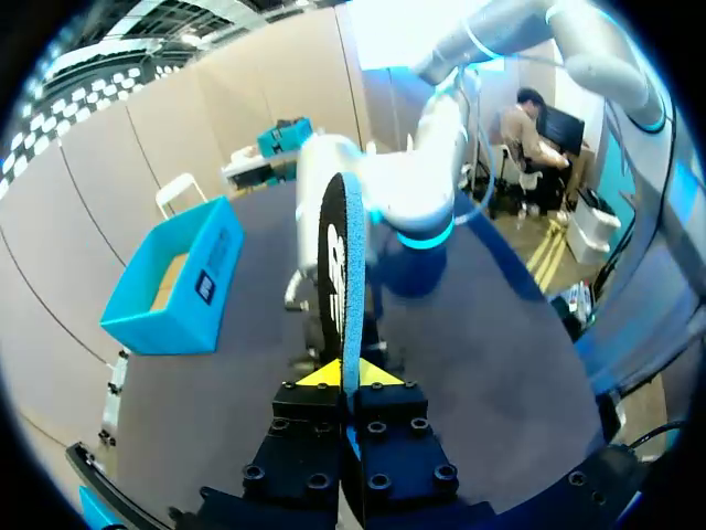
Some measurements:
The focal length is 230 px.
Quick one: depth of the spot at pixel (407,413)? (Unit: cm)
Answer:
7.3 cm
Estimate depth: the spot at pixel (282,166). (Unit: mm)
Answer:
1515 mm
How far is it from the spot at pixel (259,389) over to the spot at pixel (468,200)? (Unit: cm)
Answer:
65.8 cm
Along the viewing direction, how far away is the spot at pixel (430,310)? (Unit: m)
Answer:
0.371 m
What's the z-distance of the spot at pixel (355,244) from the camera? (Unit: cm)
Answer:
8.5 cm
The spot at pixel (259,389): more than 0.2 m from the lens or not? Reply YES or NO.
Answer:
YES
